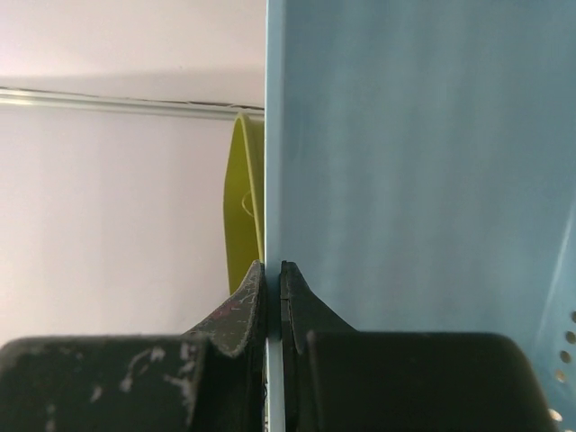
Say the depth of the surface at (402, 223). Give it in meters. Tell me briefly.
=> The z-distance from the camera to the surface at (402, 223) is 0.211 meters.
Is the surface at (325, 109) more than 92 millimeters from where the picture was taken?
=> Yep
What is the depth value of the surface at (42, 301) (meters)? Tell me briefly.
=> The surface at (42, 301) appears at a camera distance of 0.880 meters.
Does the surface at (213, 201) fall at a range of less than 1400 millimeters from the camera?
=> Yep
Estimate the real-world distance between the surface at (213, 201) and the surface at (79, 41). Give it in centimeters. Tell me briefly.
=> From the surface at (213, 201) to the surface at (79, 41) it is 49.2 centimeters.
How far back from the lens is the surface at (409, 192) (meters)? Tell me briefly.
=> The z-distance from the camera to the surface at (409, 192) is 0.206 meters.
